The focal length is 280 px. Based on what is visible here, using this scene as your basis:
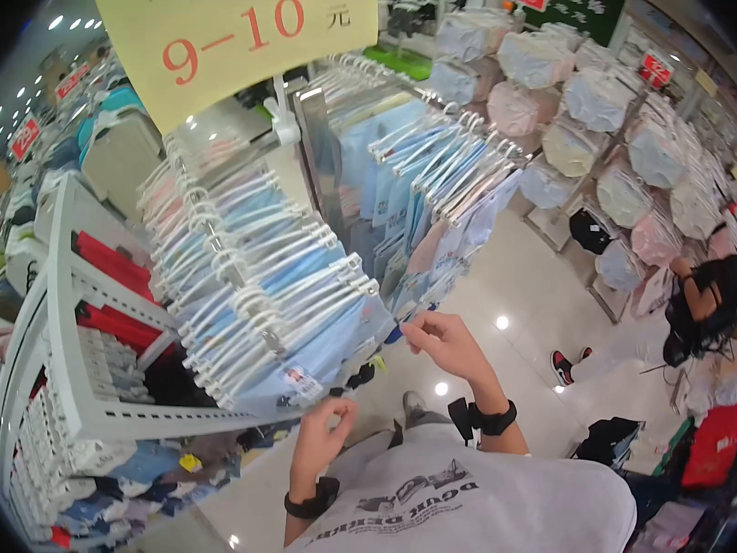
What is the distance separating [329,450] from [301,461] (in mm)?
45

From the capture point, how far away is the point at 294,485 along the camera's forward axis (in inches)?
12.66

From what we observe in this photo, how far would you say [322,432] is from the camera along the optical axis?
35.1 cm

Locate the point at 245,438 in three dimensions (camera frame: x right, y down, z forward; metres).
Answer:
(-0.442, 0.566, 0.815)

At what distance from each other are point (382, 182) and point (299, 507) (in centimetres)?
56.3

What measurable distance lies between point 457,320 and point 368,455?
318 mm

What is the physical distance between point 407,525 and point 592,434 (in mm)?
1570

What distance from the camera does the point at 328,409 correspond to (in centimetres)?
38.0

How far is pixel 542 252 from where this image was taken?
1656 mm

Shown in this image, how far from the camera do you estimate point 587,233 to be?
129.0 cm

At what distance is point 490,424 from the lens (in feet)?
1.07

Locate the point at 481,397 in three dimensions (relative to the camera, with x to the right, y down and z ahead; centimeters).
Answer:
(15.5, 16.6, 34.2)

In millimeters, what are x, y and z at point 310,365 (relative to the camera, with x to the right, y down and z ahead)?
(-83, 126, 384)

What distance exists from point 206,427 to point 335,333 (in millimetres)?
249

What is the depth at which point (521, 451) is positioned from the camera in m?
0.33

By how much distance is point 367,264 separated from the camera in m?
0.86

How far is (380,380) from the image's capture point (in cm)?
150.0

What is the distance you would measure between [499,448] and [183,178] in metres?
0.62
